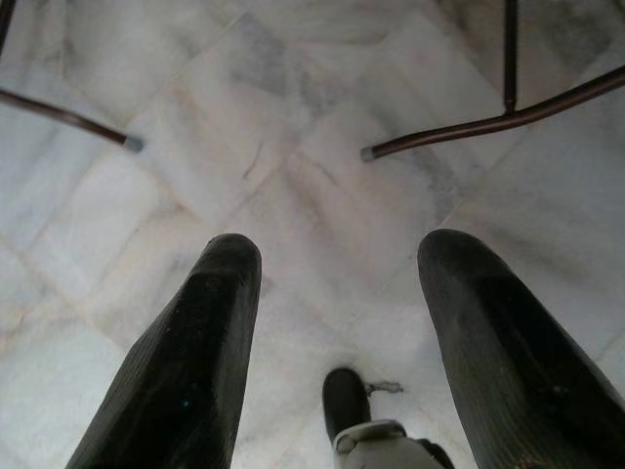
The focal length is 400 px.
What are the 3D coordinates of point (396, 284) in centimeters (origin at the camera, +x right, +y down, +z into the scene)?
(13.3, 7.8, 66.8)

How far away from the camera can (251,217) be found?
0.700 metres

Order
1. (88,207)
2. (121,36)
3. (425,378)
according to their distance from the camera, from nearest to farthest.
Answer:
1. (425,378)
2. (88,207)
3. (121,36)

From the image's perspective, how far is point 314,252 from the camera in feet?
2.244

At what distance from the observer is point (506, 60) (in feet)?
1.943

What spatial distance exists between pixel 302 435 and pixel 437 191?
0.463 m

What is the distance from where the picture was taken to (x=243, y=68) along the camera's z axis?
766 mm

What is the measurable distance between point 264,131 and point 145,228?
0.274 meters

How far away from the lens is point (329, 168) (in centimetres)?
71.3

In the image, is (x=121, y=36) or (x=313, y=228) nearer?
(x=313, y=228)

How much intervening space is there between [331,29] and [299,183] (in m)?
0.340

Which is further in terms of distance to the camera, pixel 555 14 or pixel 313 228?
pixel 555 14

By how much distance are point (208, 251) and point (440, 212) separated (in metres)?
0.638

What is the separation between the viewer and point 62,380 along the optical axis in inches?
26.07

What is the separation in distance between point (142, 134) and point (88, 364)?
41.7 cm

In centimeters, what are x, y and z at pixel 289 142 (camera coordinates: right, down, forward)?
(-5.0, -17.4, 72.6)

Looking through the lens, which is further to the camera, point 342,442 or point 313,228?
point 313,228

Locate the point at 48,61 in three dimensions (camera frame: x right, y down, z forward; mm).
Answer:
(-553, -365, 813)

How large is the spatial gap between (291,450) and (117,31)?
869mm

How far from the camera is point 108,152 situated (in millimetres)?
738

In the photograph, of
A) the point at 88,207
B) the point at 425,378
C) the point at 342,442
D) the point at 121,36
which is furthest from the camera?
the point at 121,36

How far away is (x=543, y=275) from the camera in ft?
2.206

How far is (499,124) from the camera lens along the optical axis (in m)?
0.561
